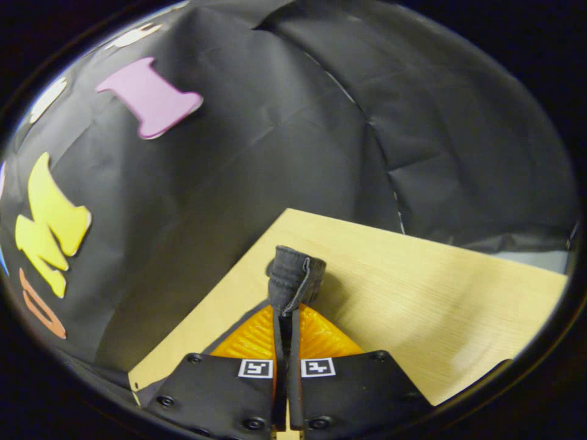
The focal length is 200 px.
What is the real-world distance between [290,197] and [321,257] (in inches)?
10.47

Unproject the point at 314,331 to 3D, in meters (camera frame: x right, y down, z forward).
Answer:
(0.013, 0.073, 0.097)

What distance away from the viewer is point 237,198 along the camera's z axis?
17.72 inches

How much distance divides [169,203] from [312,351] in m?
0.404

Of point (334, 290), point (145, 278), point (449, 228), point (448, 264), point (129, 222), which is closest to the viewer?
point (448, 264)

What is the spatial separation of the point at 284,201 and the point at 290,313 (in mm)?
418

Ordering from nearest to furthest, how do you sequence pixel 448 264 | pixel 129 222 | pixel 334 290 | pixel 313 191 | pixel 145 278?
pixel 448 264 → pixel 334 290 → pixel 129 222 → pixel 145 278 → pixel 313 191

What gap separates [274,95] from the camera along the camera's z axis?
436 mm

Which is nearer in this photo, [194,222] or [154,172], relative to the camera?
[154,172]

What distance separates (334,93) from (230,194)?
469 millimetres

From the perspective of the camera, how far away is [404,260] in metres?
0.199

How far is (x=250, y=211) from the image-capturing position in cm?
47.5

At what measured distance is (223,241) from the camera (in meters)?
0.447

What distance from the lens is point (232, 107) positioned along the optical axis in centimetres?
40.0

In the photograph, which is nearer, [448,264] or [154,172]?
[448,264]

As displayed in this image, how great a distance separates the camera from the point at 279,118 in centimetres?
46.3

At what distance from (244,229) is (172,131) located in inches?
12.56

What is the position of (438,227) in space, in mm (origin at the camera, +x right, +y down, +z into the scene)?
(613, 31, 662)

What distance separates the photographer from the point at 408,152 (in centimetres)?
56.2

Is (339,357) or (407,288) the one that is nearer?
(339,357)

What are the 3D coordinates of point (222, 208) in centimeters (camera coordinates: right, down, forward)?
(-16.4, -3.2, 43.1)

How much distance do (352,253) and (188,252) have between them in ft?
1.149

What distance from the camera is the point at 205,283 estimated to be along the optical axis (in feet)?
1.425
